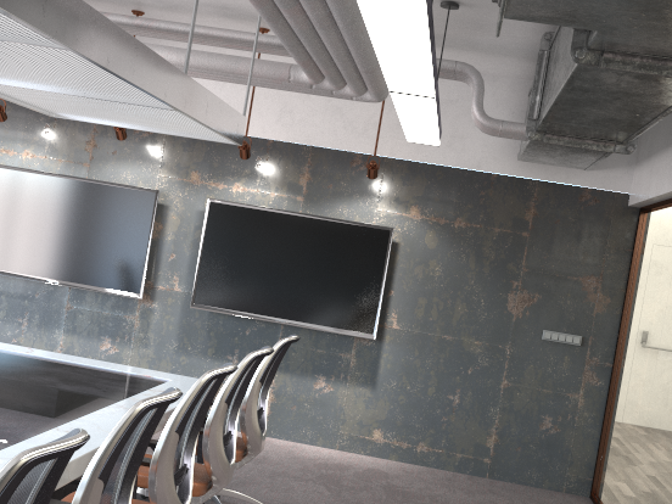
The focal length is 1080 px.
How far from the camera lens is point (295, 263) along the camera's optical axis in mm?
9149

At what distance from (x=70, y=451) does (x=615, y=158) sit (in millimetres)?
7195

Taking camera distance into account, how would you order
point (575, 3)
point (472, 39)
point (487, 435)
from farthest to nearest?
point (487, 435)
point (472, 39)
point (575, 3)

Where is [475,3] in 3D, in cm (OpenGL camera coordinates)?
(86, 154, -677)

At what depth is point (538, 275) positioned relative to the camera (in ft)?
29.7

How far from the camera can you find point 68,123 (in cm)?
951

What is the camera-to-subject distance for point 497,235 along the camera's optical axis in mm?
9094

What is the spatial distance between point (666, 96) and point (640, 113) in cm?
60

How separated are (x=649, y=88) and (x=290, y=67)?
305cm

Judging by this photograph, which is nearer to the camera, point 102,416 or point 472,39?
point 102,416

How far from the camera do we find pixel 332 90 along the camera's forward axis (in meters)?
7.62

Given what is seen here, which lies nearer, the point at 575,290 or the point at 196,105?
the point at 196,105

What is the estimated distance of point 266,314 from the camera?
917cm

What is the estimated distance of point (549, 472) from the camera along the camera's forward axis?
29.6 feet

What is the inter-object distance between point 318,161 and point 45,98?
328 cm

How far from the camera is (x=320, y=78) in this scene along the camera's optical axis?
7282 mm

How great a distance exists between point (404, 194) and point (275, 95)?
1400 mm

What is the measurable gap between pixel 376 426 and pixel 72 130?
3714 millimetres

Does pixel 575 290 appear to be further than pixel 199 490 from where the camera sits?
Yes

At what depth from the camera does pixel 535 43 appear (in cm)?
764

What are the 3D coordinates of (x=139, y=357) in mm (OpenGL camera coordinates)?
(-1725, -924, -9408)

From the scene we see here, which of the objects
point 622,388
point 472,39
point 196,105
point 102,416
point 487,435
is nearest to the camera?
point 102,416

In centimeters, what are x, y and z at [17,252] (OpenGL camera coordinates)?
(-280, -1, -941)
